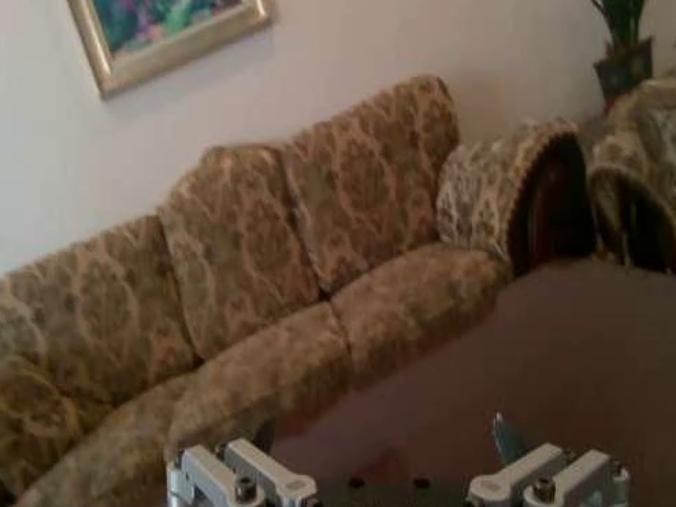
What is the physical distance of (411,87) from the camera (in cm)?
193.3

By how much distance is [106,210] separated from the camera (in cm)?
209.1

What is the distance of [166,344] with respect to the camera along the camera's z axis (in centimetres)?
178.6

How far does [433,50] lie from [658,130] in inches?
50.01

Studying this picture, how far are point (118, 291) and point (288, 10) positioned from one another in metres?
1.205

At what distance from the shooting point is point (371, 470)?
640 millimetres

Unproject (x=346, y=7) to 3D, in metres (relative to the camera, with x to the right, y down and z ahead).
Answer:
(0.043, -0.876, 2.161)

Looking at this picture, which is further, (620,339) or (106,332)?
(106,332)

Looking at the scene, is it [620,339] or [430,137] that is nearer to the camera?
[620,339]

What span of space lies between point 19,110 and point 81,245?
60.5 cm

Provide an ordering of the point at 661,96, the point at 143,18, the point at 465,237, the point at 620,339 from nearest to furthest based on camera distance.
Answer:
the point at 620,339 < the point at 661,96 < the point at 465,237 < the point at 143,18

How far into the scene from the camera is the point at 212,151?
2.039 meters

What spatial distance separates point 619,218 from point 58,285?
6.601 ft

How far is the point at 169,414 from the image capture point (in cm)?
143.7

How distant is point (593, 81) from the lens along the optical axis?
7.677ft

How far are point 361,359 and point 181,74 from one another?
1.430 meters

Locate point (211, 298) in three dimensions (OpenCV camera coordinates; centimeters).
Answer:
(-51.2, 13.6, 181.9)

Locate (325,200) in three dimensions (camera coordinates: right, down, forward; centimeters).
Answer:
(-5.3, -16.2, 185.9)

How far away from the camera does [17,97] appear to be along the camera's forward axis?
2008 millimetres

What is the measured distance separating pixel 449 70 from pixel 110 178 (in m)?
1.665

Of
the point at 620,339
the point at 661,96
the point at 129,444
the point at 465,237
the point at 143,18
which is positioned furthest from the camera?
the point at 143,18

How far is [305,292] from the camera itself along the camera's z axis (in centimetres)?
183.2

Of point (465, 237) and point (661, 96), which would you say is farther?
point (465, 237)
